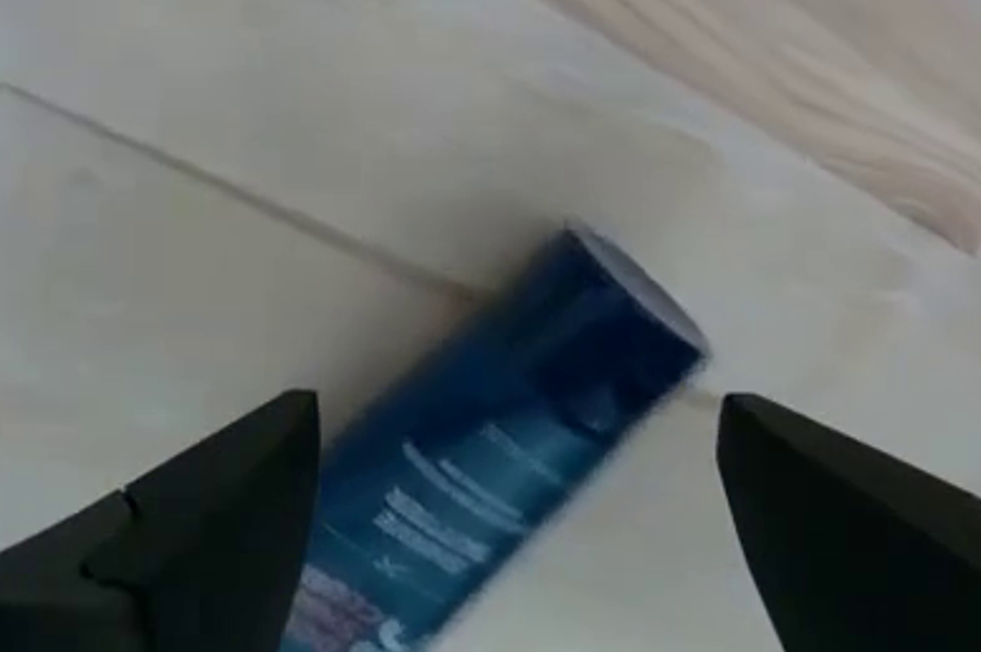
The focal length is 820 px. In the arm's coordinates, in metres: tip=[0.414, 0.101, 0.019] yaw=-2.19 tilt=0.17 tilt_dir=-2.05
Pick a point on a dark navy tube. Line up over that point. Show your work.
Dark navy tube: pixel (479, 443)
Where the gripper would land: (504, 393)
Error right in the image ≈ -0.004 m
Error up in the image ≈ -0.008 m
Image right, in the arm's axes = (cos(yaw), sin(yaw)) = (cos(-2.19), sin(-2.19)) = (-0.580, -0.814)
Image up, in the arm's axes = (-sin(yaw), cos(yaw)) = (0.814, -0.580)
Move = error right × image right + error up × image up = -0.004 × (-0.580, -0.814) + (-0.008) × (0.814, -0.580) = (-0.004, 0.008) m
New position = tip + move = (0.414, 0.101) + (-0.004, 0.008) = (0.410, 0.109) m
Length of the move = √((-0.004)² + 0.008²) = 0.009 m
Lined up before moving (within 0.02 m)? 0.009 < 0.02, so yes
